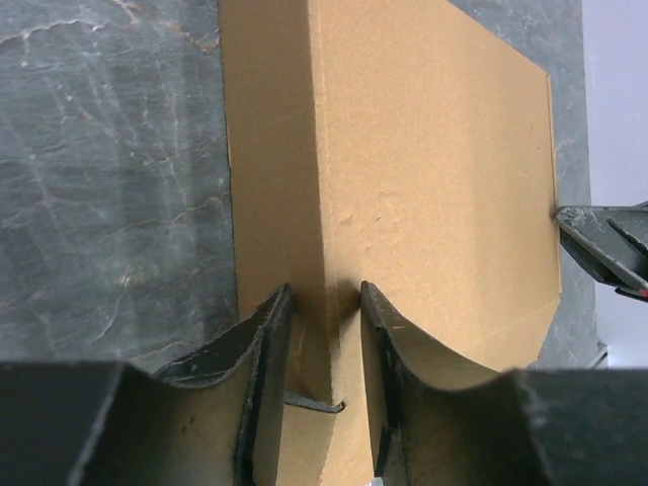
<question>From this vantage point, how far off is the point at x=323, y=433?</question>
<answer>It's 14 centimeters away.</answer>
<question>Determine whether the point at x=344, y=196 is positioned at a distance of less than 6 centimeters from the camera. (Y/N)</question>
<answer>N</answer>
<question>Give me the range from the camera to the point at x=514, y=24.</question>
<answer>43 centimeters.</answer>
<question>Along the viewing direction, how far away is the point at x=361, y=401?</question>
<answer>Depth: 15 centimeters.</answer>
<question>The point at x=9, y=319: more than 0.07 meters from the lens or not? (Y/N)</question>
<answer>Y</answer>
